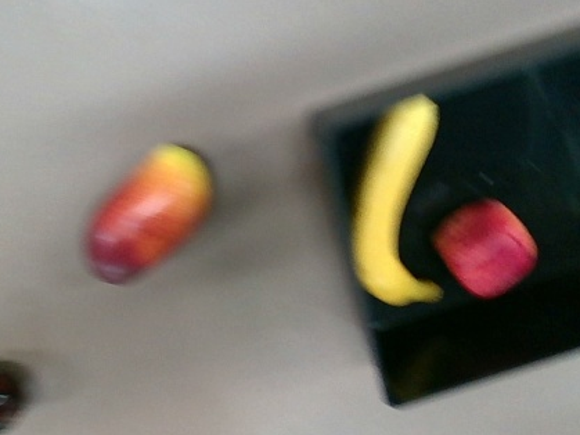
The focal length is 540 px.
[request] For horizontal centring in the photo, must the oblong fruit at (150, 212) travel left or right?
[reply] right
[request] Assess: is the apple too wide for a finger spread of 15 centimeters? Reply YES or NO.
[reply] NO
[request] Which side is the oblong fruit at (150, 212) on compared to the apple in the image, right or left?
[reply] left
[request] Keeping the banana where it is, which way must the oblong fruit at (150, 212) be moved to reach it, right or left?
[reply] right
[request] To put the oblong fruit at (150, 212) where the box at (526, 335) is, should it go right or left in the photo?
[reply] right
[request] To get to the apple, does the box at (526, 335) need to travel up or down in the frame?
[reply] up
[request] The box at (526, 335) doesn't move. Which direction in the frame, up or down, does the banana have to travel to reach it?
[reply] down
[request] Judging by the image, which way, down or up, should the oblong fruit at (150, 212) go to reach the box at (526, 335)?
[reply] down
